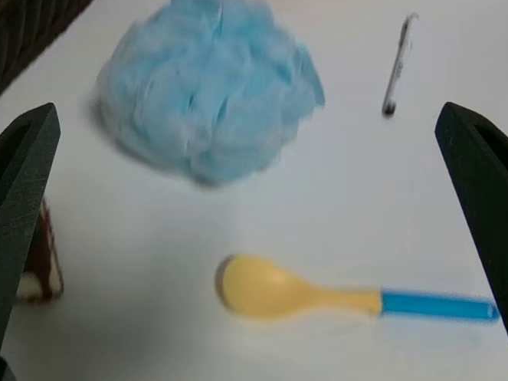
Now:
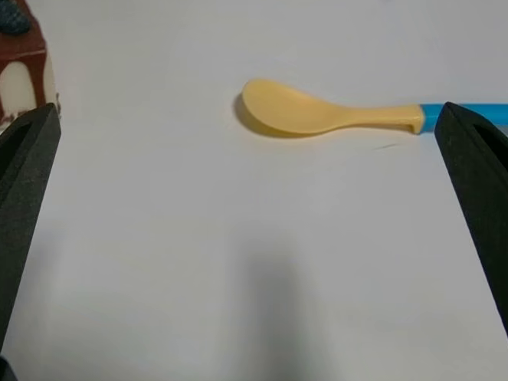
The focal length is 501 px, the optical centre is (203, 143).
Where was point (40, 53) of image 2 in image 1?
[45, 267]
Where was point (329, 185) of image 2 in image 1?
[286, 375]
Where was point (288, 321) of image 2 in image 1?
out of view
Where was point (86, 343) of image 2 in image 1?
out of view
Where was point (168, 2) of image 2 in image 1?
hidden
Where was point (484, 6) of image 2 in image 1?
hidden
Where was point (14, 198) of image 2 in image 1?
on the gripper
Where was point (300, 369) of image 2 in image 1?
out of view
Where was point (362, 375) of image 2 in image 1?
out of view
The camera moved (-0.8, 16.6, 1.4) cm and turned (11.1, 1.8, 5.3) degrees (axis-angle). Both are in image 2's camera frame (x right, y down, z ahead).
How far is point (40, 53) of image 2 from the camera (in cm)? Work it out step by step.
Match in image 1: (45, 267)
Lens distortion: small
Without the rotation = (45, 267) rotated by (-11.1, -1.8, -5.3) degrees = (33, 395)
Parallax in y = 395 - 53 = 342 px
Pixels from centre = 395 - 143 = 252 px
Depth = (focal length * move down - pixels from centre * move ahead) / parallax = (501 * 16.6 - 252 * 1.4) / 342 = (8316.6 - 352.8) / 342 = 7963.8 / 342 = 23.3 cm
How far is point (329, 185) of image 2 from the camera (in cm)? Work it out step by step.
Match in image 1: (286, 375)
Lens distortion: small
Without the rotation = (286, 375) rotated by (-11.1, -1.8, -5.3) degrees = (307, 495)
Parallax in y = 495 - 185 = 310 px
Pixels from centre = 495 - 143 = 352 px
Depth = (focal length * move down - pixels from centre * move ahead) / parallax = (501 * 16.6 - 352 * 1.4) / 310 = (8316.6 - 492.8) / 310 = 7823.8 / 310 = 25.2 cm
